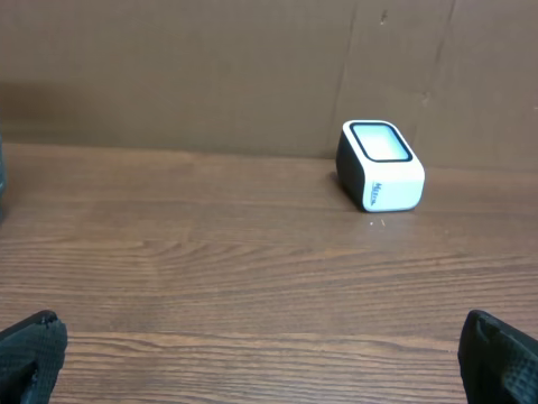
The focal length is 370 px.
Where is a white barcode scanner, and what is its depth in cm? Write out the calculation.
Location: (381, 173)
Endpoints: (336, 166), (421, 166)
Size in pixels = 421 − 336 = 85 px
True size ≈ 11.7 cm
Distance from the camera = focal length × true size ÷ size in pixels = 370 × 11.7 ÷ 85 = 50.9 cm
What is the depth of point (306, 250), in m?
0.407
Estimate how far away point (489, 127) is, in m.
0.617
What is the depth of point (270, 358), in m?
0.284
